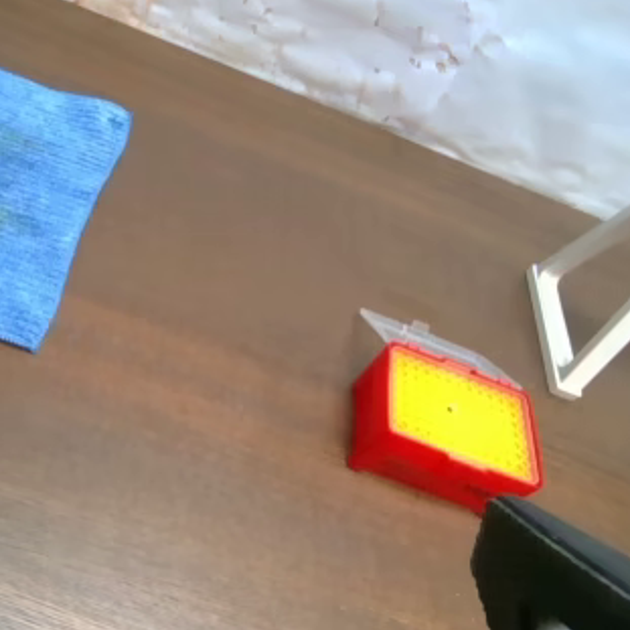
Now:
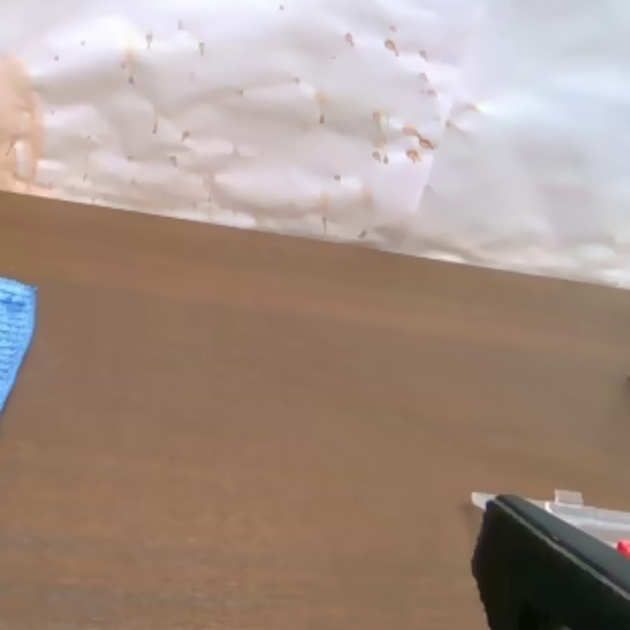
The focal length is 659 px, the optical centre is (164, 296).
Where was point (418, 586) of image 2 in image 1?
[304, 342]
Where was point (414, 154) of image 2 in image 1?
[441, 66]
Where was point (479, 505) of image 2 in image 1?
[364, 315]
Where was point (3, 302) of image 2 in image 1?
[109, 120]
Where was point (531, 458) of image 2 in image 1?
[415, 301]
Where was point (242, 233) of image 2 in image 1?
[292, 97]
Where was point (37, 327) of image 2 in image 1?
[128, 141]
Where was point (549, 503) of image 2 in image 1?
[407, 325]
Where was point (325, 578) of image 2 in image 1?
[255, 324]
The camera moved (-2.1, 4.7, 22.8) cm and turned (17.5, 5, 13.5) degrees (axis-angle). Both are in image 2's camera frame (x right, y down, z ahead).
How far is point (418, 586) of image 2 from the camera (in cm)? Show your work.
Match in image 1: (304, 342)
Lens distortion: small
Without the rotation = (304, 342) rotated by (-17.5, -5, -13.5) degrees = (283, 521)
Disparity in x = 283 - 418 = -135 px
Pixels from centre = 283 - 164 = 119 px
Depth = (focal length * move right - pixels from centre * move ahead) / disparity = (659 * (-2.1) - 119 * 22.8) / (-135) = (-1383.9 - 2713.2) / (-135) = -4097.1 / (-135) = 30.3 cm
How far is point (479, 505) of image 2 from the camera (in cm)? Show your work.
Match in image 1: (364, 315)
Lens distortion: small
Without the rotation = (364, 315) rotated by (-17.5, -5, -13.5) degrees = (333, 477)
Disparity in x = 333 - 479 = -146 px
Pixels from centre = 333 - 164 = 169 px
Depth = (focal length * move right - pixels from centre * move ahead) / disparity = (659 * (-2.1) - 169 * 22.8) / (-146) = (-1383.9 - 3853.2) / (-146) = -5237.1 / (-146) = 35.9 cm
